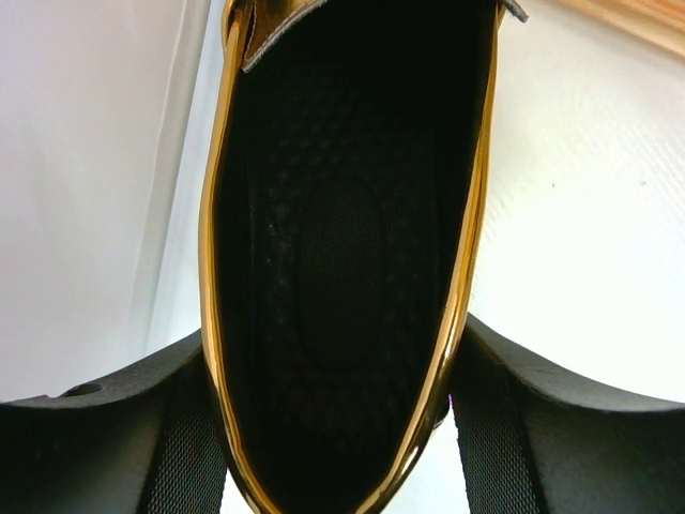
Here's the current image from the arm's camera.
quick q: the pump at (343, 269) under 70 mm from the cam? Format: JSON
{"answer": false}
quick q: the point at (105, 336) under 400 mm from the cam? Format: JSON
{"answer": true}
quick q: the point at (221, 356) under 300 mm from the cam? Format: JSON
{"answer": true}
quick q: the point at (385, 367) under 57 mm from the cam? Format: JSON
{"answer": false}
